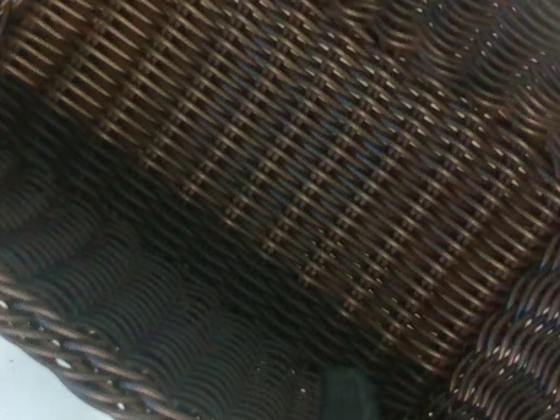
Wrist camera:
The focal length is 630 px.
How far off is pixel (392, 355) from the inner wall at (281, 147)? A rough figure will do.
11 centimetres.
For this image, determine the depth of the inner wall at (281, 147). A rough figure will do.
31 centimetres.
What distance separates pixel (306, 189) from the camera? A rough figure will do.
31 centimetres.
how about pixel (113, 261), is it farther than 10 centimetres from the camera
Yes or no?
Yes.
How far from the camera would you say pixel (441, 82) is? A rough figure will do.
30 centimetres.
